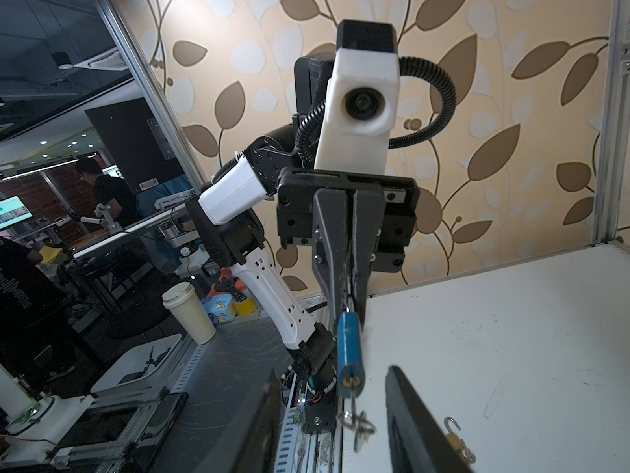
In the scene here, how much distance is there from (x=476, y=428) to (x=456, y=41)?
717mm

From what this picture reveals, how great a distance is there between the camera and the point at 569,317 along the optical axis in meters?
0.520

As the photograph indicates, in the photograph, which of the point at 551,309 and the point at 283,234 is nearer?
the point at 283,234

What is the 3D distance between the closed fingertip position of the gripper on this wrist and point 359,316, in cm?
4.4

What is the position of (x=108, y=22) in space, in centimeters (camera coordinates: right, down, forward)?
(-46.5, -45.3, 62.4)

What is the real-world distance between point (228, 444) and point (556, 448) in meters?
0.547

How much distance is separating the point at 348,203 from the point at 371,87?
69 millimetres

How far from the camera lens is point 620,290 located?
52.2cm

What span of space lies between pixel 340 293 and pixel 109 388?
1.545 m

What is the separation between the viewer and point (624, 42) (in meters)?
0.487

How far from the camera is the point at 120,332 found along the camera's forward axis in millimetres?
1462

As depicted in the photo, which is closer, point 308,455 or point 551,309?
point 308,455

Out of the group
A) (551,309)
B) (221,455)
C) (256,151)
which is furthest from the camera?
(551,309)

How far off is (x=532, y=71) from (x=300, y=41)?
531 millimetres

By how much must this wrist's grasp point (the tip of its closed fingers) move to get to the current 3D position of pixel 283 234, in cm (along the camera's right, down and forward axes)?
(-3.0, -5.0, 11.6)

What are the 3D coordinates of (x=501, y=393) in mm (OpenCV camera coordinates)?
(338, 265, 460)

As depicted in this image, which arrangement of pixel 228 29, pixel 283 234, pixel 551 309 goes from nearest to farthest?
pixel 283 234 → pixel 551 309 → pixel 228 29

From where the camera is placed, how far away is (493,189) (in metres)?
0.680

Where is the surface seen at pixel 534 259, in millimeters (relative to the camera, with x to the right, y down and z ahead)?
(603, 59, 684)

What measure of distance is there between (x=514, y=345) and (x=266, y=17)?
849 millimetres

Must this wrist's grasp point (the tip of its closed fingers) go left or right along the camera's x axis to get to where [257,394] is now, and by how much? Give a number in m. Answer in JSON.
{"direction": "left", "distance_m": 0.023}

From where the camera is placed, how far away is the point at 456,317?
0.625 m

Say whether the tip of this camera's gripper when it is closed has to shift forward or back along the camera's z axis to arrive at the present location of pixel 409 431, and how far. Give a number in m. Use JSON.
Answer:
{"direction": "back", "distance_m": 0.026}

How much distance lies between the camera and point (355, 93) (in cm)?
13.1

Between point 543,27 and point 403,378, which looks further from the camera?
point 543,27

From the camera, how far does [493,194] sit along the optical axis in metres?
0.685

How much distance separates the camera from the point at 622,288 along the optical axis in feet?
1.719
